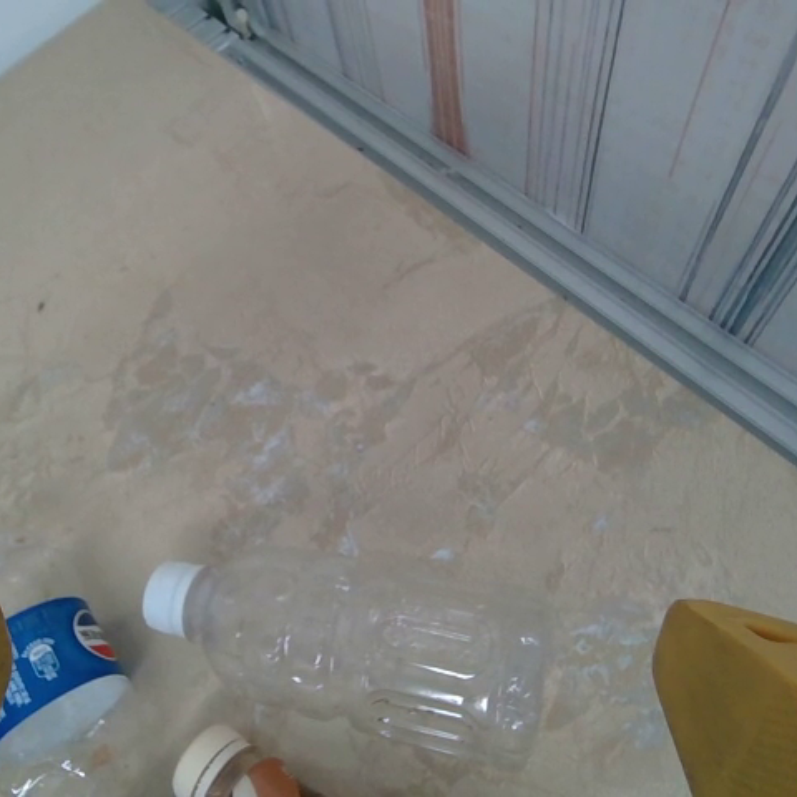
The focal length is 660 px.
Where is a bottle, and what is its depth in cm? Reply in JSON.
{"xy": [432, 663], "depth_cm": 22.8}
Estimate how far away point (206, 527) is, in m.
0.33
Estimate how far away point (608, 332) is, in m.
0.33
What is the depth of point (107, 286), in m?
0.42
